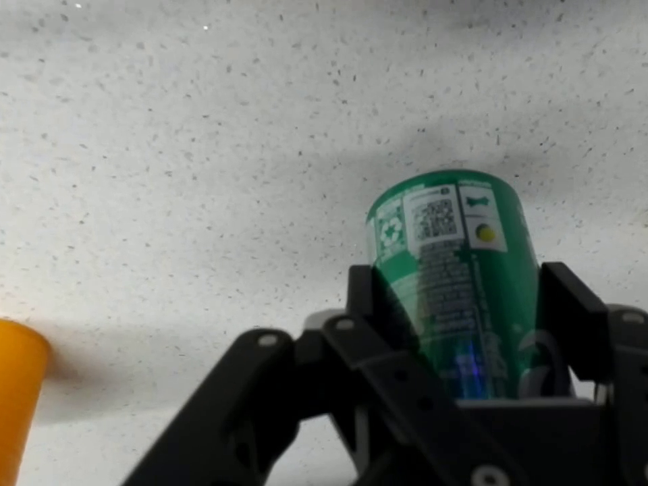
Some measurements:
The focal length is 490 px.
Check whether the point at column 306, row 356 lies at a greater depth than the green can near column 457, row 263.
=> no
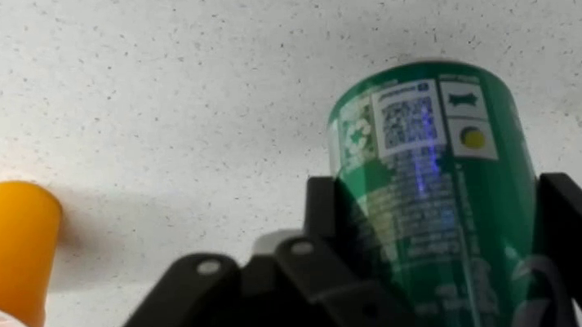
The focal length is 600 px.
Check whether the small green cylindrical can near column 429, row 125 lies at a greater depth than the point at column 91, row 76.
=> no
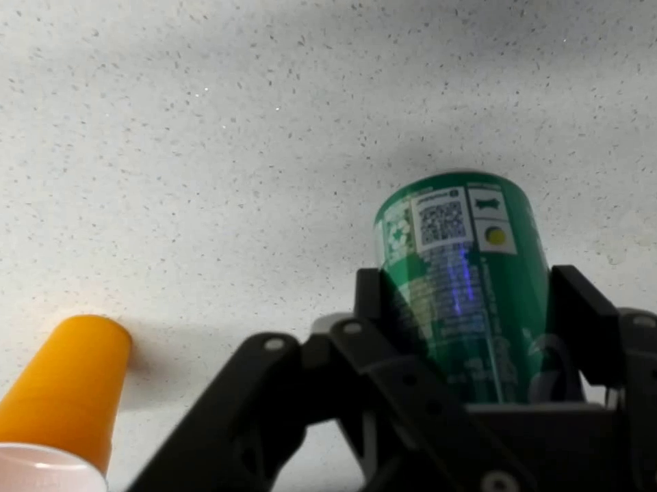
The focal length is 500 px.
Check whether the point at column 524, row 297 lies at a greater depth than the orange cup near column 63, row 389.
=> no
